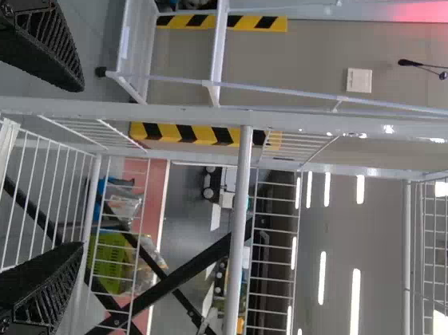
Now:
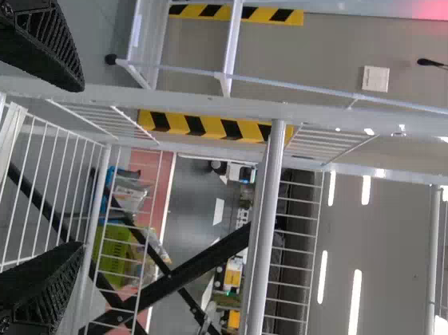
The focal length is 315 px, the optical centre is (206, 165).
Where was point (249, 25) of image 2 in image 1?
[235, 33]
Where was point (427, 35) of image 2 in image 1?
[406, 37]
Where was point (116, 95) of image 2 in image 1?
[100, 109]
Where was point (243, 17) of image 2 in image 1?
[229, 25]
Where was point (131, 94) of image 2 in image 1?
[114, 107]
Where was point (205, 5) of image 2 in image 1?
[192, 15]
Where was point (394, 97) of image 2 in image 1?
[377, 98]
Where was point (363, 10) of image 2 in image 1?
[344, 15]
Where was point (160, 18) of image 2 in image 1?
[147, 30]
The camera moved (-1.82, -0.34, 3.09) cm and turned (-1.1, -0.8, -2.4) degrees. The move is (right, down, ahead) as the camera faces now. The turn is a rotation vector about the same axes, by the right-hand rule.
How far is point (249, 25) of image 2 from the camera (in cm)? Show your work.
Match in image 1: (235, 33)
Lens distortion: small
With the camera's turn undone = (235, 33) rotated by (1.1, 0.8, 2.4) degrees = (245, 27)
Shift in x = 245 - 249 = -4 px, too small to triangulate
Depth ≈ 164.6 cm
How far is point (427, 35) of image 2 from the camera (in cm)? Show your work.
Match in image 1: (406, 37)
Lens distortion: small
With the camera's turn undone = (406, 37) rotated by (1.1, 0.8, 2.4) degrees = (419, 37)
Shift in x = 419 - 427 = -8 px, too small to triangulate
Depth ≈ 151.0 cm
